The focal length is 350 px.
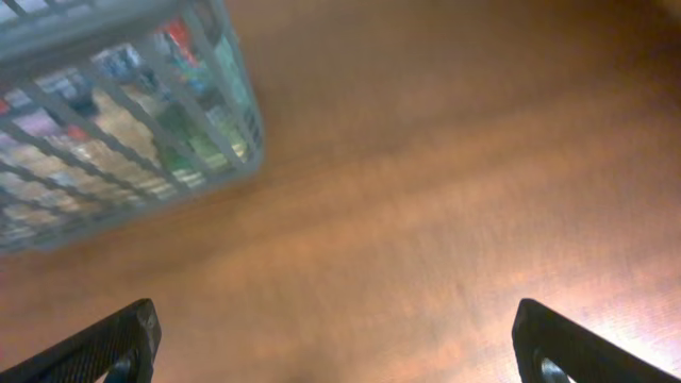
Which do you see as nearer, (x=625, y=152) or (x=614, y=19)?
(x=625, y=152)

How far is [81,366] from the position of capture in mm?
67

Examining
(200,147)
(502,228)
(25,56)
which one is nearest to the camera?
(25,56)

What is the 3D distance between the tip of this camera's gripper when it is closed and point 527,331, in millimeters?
49

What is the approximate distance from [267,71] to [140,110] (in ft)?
0.904

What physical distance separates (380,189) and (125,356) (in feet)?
1.163

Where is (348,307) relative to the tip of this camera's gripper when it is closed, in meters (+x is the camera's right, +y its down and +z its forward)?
(0.012, 0.091, 0.276)

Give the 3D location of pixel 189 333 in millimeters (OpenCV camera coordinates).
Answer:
(-162, 157, 376)

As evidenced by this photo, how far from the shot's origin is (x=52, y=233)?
38.9 cm

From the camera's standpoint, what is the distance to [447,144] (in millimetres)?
432

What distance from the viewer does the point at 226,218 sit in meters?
0.422

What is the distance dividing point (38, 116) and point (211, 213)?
22.0 centimetres

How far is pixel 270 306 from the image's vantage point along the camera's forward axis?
1.242 ft

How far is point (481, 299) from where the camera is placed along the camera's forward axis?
362 millimetres

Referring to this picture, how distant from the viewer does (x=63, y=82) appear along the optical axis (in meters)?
0.206

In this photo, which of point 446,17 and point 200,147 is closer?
point 200,147

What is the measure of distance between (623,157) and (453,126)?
0.197 metres

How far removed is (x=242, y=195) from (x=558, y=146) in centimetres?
39.3

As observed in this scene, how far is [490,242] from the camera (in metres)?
0.383

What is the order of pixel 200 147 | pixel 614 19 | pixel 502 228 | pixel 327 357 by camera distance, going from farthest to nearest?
pixel 614 19 > pixel 502 228 > pixel 327 357 > pixel 200 147

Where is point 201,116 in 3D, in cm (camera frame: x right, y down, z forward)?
(-11.4, -6.2, 28.9)

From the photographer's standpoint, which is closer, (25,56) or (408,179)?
(25,56)

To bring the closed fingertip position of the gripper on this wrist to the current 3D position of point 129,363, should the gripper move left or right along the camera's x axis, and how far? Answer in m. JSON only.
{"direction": "left", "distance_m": 0.050}

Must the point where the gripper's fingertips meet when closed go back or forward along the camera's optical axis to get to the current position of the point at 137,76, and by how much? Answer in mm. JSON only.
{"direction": "forward", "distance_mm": 129}

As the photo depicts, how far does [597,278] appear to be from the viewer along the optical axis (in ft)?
1.176

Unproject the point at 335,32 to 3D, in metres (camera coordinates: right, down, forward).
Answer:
(-0.002, -0.238, 0.517)

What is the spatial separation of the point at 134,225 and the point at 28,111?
0.240 meters
